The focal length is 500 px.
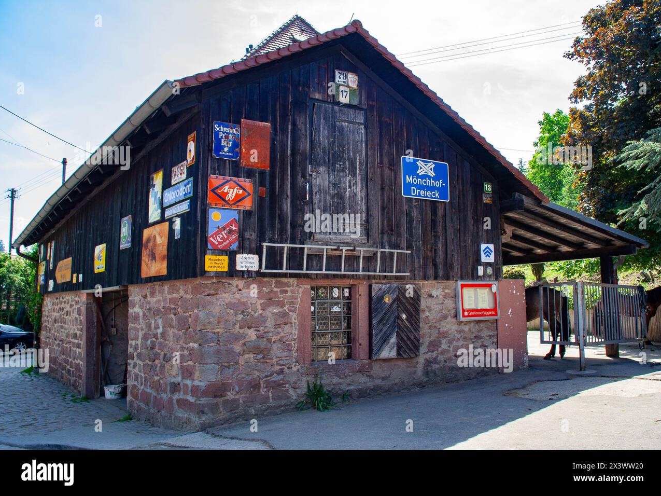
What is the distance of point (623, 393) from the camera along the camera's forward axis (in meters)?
8.47

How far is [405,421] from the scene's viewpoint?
7.27 metres

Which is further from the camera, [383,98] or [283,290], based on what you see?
[383,98]

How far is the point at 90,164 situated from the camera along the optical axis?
974 cm

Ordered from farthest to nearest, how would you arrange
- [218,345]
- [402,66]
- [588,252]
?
[588,252]
[402,66]
[218,345]

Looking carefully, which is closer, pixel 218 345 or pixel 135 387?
pixel 218 345

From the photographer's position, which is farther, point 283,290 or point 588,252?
point 588,252

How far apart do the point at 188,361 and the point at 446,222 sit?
577 centimetres

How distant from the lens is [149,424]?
8.57m

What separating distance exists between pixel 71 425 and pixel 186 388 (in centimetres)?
337

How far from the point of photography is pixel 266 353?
7848 mm

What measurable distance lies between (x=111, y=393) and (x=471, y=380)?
8.13 m

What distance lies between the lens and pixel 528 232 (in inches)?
525

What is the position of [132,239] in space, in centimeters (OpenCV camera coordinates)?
(-394, -16, 1005)

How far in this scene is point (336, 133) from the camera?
8.98 meters

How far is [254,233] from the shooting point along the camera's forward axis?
7.88 m

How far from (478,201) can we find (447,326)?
112 inches

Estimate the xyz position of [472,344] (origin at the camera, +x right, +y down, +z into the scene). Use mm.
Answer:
(2949, 2002, 10481)

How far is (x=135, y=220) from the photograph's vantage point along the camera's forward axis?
1001 centimetres

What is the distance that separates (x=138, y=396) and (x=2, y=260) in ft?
95.2

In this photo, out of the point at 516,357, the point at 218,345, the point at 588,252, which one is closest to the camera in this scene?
the point at 218,345

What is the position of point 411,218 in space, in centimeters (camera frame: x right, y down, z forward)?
(158, -57, 981)

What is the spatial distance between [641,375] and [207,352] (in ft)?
27.7
